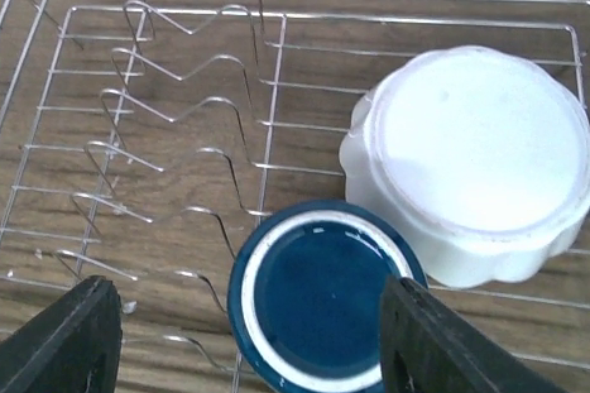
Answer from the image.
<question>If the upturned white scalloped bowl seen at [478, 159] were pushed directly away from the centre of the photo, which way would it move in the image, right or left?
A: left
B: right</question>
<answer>B</answer>
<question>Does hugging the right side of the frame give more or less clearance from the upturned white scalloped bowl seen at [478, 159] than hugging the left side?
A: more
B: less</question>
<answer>B</answer>
